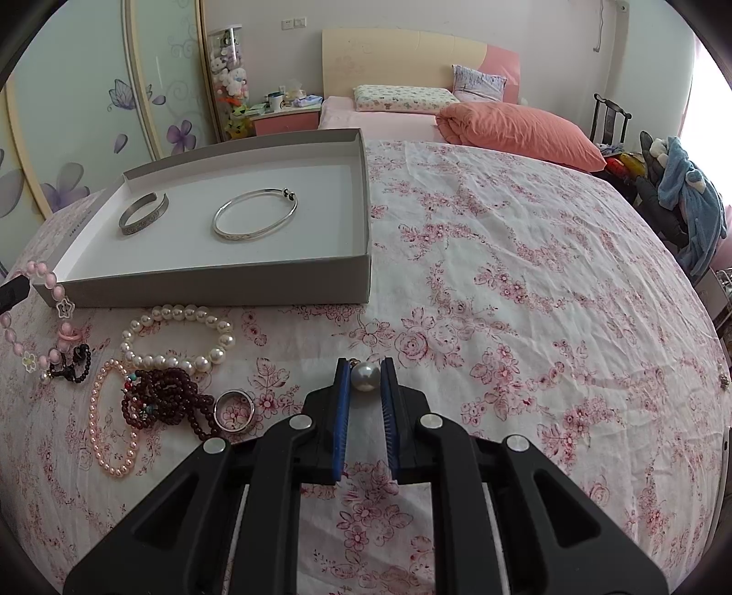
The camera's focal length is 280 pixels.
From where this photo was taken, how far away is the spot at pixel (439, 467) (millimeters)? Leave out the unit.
61
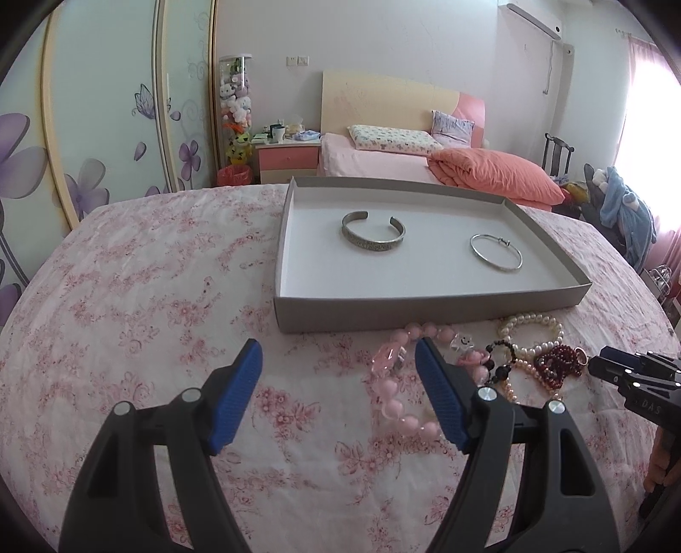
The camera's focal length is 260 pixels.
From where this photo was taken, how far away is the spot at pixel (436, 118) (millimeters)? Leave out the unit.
1787
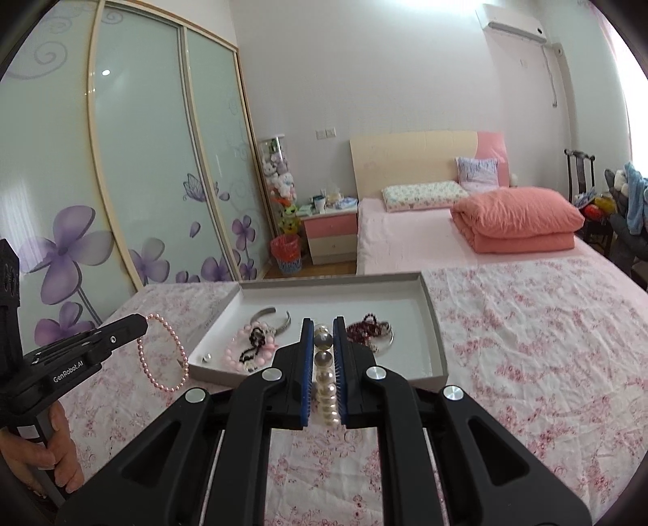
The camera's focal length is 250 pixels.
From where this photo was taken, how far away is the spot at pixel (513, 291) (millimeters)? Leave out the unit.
329
